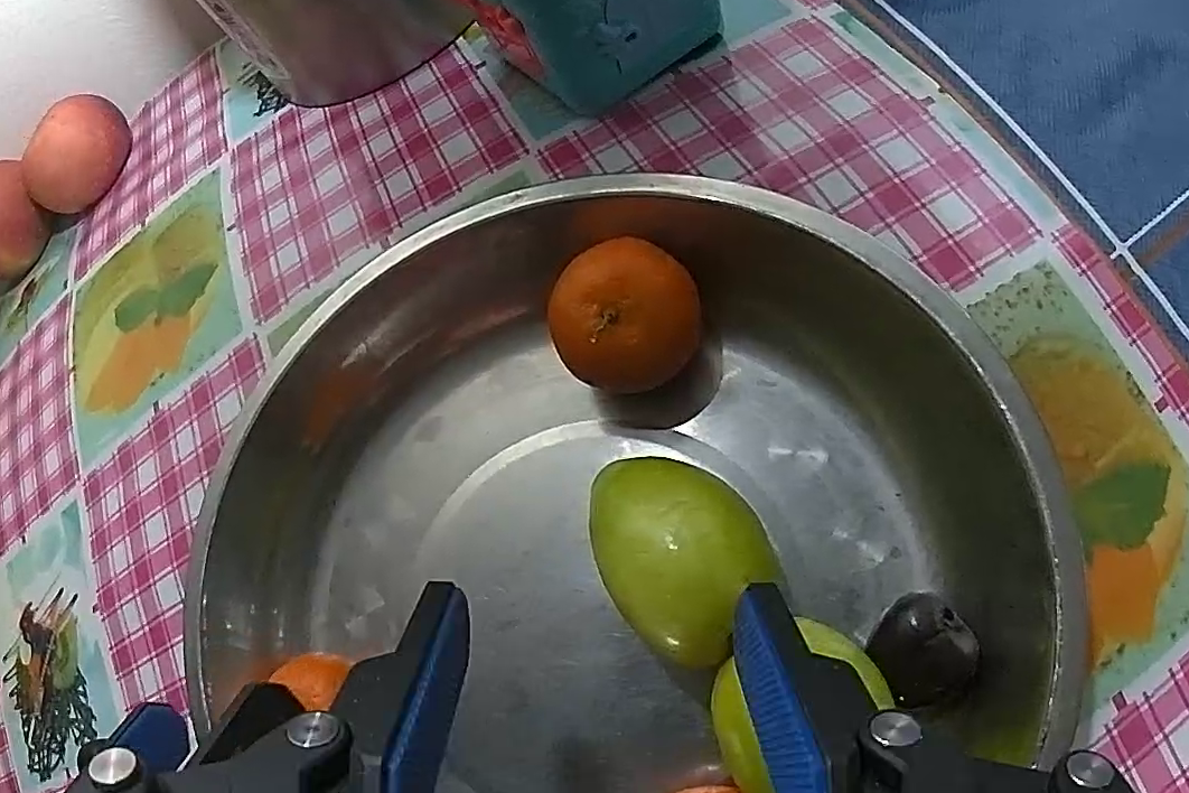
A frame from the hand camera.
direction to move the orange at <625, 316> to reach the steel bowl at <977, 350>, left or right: right
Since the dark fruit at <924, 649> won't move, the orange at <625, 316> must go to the right in the image to meet it.
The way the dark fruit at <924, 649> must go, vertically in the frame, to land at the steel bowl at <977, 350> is up.
